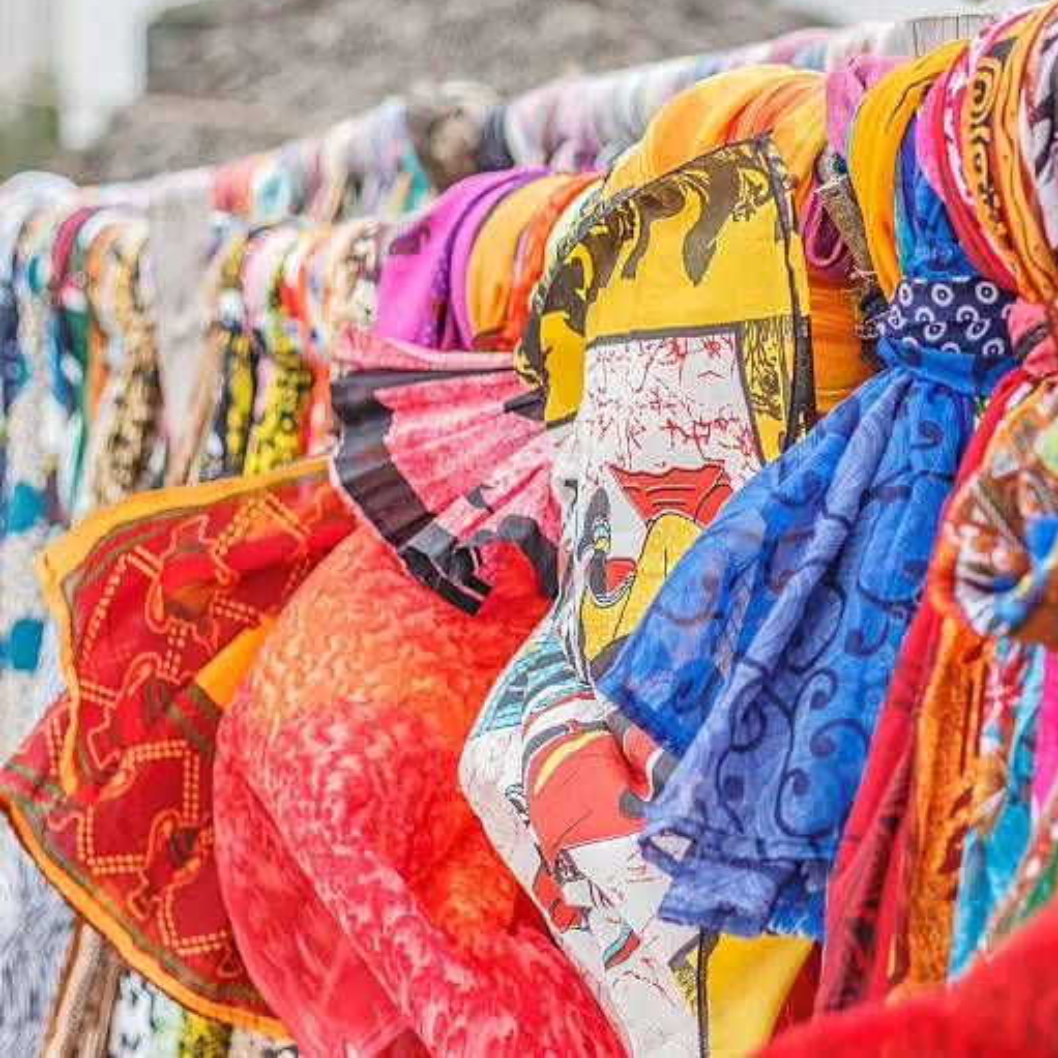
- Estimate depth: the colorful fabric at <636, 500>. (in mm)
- 2084 mm
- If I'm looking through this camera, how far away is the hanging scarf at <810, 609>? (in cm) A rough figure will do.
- 190 cm
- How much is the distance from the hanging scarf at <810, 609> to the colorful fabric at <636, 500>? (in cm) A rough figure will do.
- 23 cm
